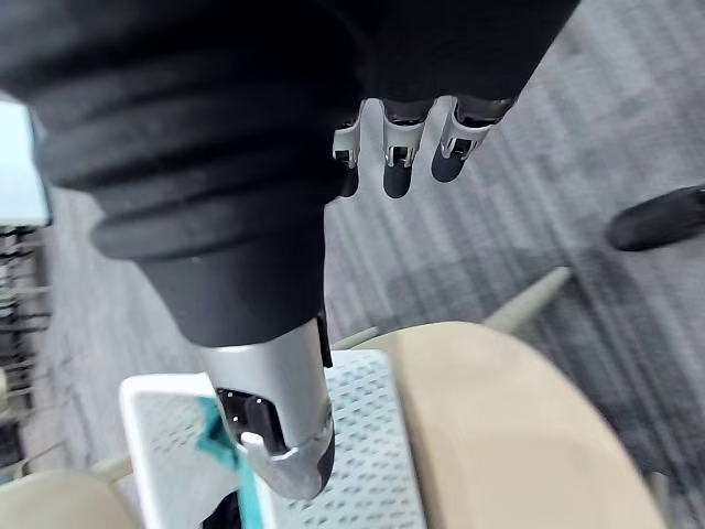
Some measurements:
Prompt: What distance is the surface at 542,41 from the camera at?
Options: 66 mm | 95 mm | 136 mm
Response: 66 mm

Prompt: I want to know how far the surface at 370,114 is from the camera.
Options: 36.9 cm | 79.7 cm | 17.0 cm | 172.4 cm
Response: 79.7 cm

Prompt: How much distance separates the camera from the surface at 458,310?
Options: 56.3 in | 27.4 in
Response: 27.4 in

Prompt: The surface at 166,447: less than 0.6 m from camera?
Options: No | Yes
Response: Yes

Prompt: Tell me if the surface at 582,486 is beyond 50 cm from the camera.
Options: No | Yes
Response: No

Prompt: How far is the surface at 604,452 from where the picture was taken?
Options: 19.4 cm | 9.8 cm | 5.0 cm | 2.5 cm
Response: 19.4 cm

